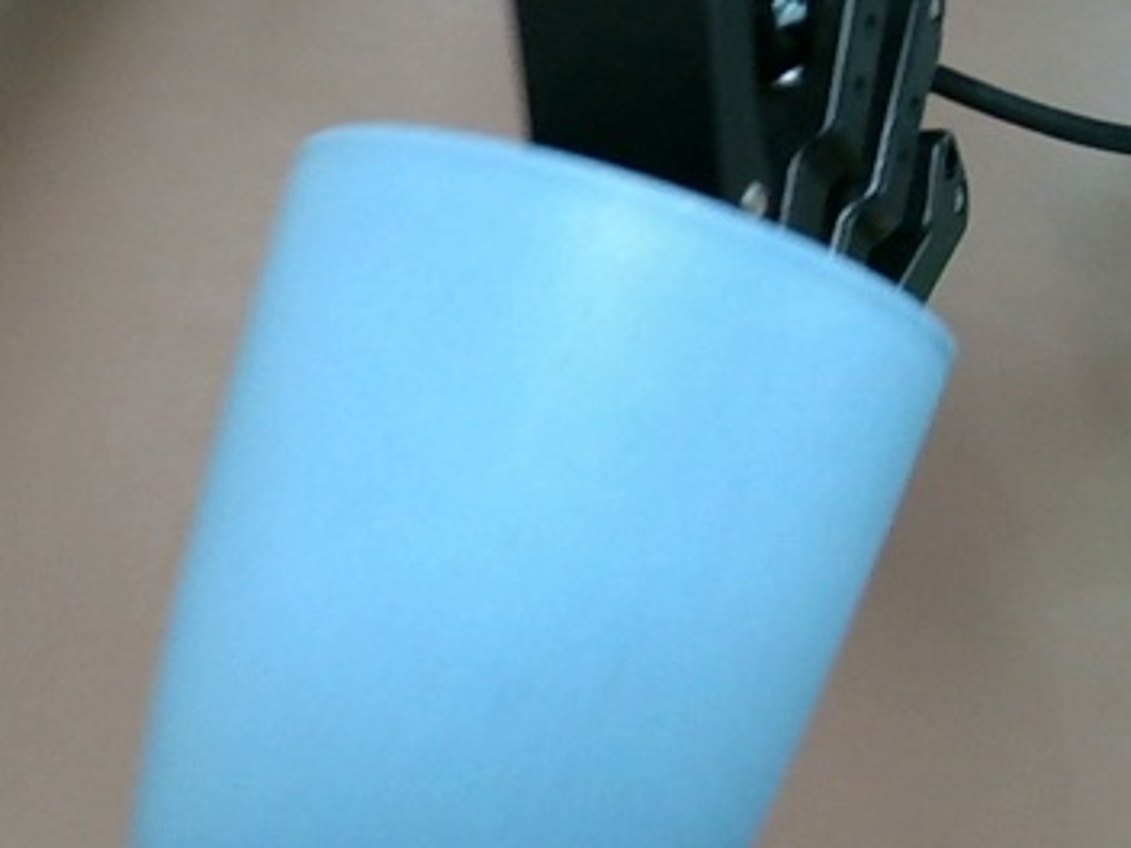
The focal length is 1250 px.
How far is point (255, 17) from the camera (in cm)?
83.9
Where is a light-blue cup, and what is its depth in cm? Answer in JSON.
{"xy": [573, 435], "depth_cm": 14.0}
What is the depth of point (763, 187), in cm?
18.4
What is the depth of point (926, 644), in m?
0.643
